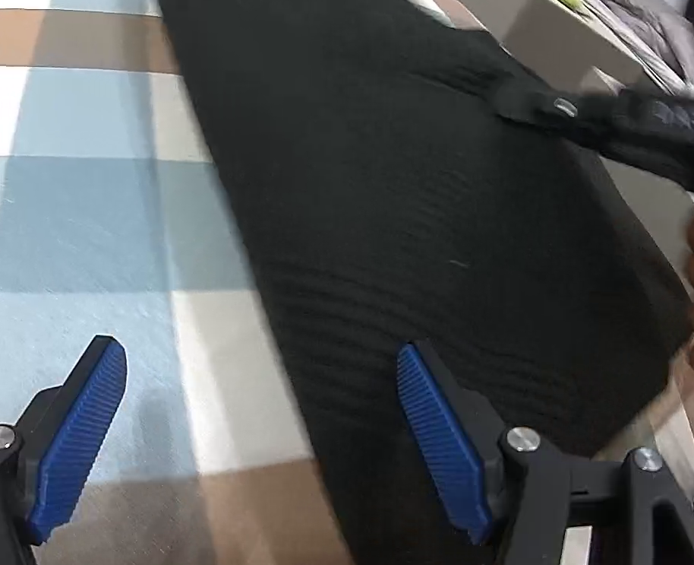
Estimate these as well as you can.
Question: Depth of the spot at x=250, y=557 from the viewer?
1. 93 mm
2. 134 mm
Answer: 2

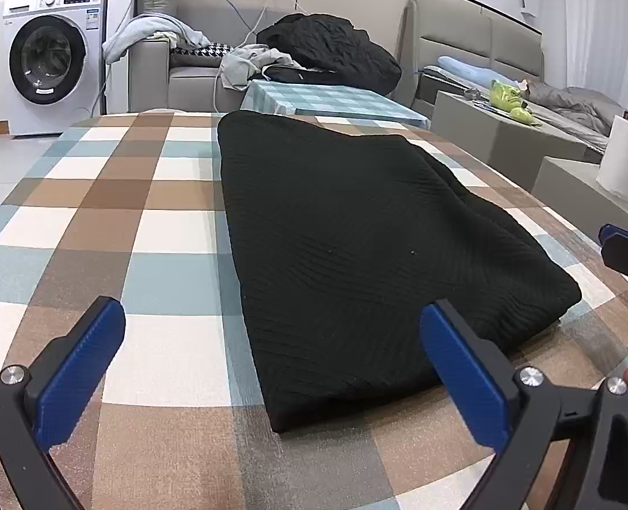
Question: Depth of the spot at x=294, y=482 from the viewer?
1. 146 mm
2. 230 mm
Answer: 1

